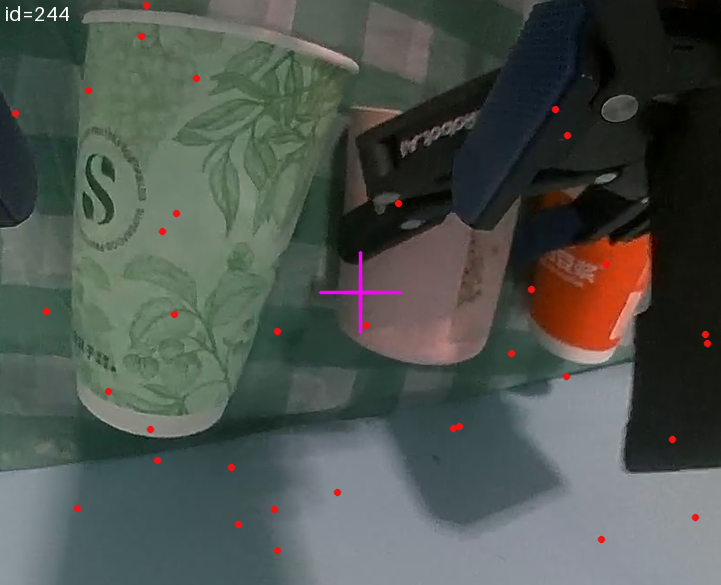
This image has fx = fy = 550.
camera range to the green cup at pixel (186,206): 5.4 inches
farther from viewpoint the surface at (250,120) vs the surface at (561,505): the surface at (561,505)
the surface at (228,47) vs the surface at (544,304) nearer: the surface at (228,47)
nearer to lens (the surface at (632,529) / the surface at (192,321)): the surface at (192,321)
